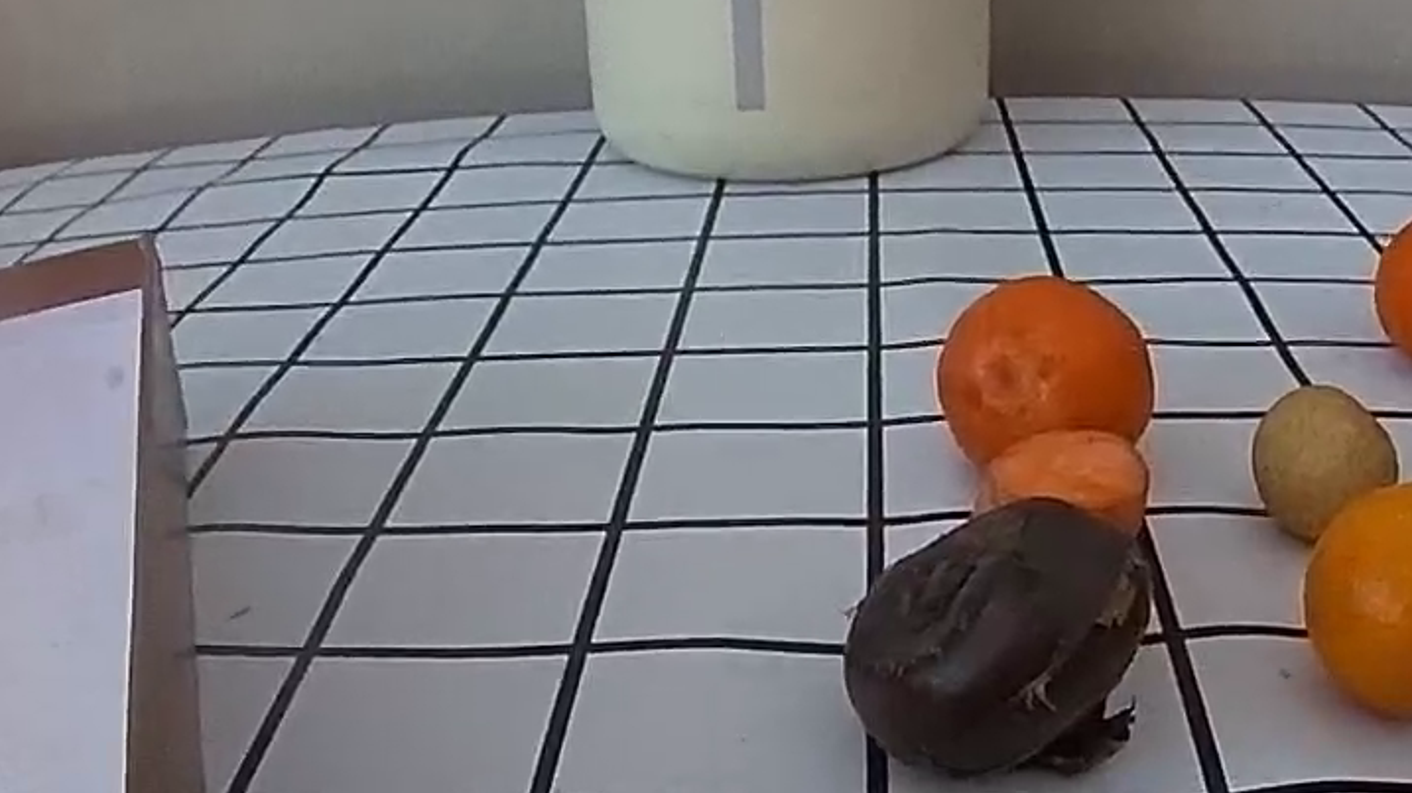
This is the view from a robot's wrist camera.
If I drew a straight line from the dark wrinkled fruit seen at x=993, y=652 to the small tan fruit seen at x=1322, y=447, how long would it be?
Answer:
It comes to 0.088 m.
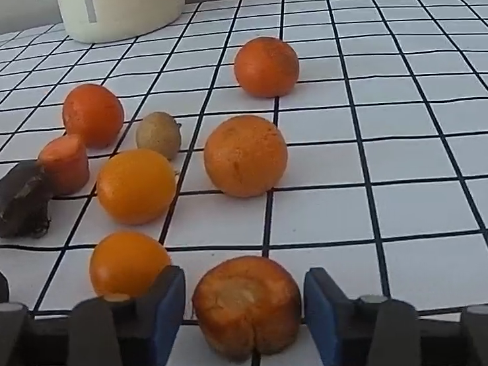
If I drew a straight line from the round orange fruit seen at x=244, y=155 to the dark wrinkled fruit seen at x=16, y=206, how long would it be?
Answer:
It comes to 0.108 m.
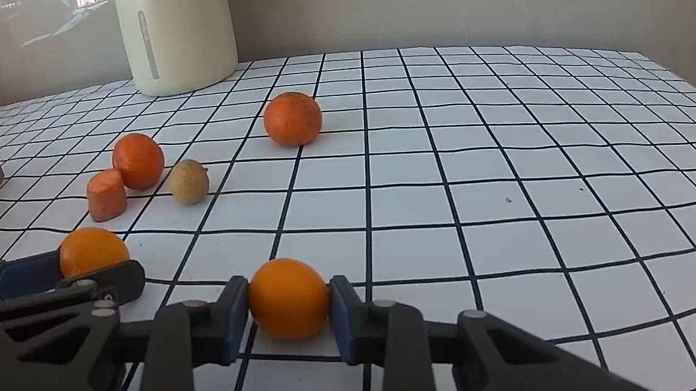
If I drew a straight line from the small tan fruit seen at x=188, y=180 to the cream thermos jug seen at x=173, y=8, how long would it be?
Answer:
It comes to 0.255 m.
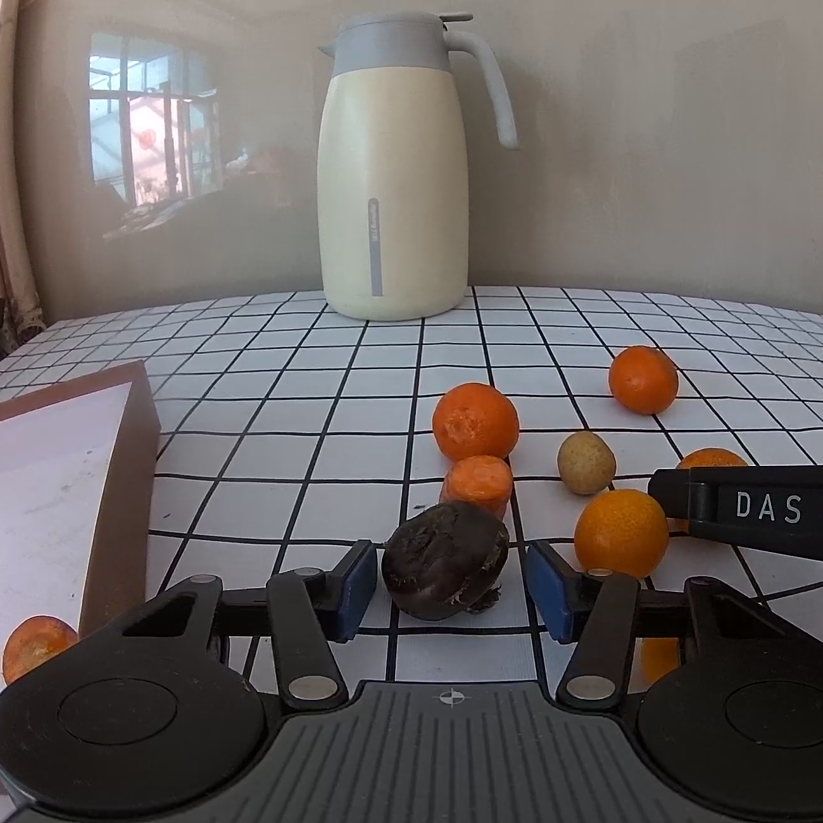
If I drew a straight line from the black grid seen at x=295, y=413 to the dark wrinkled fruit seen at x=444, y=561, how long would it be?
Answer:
It comes to 0.163 m.
